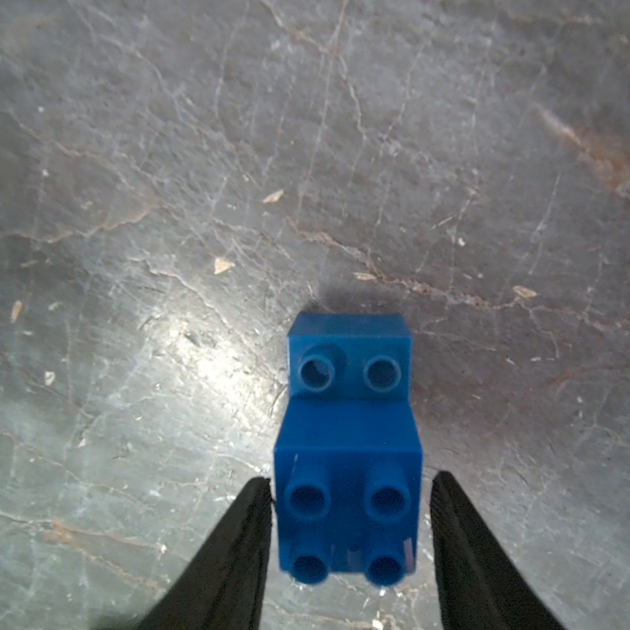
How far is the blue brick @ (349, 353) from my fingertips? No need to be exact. 4 cm from the fingertips.
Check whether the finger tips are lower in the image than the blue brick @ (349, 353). Yes.
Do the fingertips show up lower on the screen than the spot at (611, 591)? No.
